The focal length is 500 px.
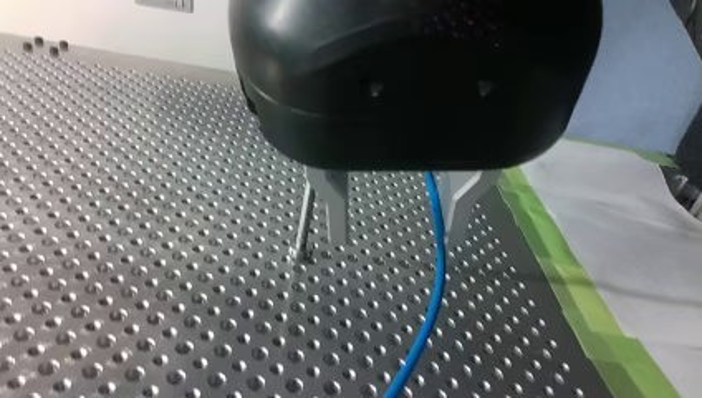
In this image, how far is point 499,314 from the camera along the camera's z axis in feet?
1.165

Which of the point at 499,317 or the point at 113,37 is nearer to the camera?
the point at 499,317

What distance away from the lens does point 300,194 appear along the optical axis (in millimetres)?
444

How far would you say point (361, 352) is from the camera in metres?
0.298

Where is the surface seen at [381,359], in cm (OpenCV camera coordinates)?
(1.5, 8.5, 29.7)

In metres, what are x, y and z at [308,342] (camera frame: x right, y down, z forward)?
(-0.029, 0.076, 0.299)

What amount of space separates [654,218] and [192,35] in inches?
37.38

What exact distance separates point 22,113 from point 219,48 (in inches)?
27.47

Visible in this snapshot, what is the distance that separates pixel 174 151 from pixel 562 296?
0.356m

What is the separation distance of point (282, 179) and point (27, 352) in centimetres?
25.0

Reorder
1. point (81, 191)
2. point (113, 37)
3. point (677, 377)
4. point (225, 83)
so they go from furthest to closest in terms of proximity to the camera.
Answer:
point (113, 37), point (225, 83), point (81, 191), point (677, 377)

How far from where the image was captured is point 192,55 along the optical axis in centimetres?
111.4

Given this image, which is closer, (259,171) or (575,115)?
(259,171)

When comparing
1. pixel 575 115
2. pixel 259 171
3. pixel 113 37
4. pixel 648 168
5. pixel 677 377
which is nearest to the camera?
pixel 677 377

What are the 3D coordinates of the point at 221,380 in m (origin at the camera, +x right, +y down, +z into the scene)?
(-0.071, 0.086, 0.262)

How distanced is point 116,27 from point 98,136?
748 mm

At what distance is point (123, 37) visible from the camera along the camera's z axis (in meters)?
1.083

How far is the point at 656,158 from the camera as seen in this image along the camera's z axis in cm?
77.7

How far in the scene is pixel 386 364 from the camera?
0.294 metres

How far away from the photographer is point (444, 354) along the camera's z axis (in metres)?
0.313

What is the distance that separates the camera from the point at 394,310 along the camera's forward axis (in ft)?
1.104

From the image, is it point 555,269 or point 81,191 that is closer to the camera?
point 81,191

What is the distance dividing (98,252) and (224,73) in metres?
0.408
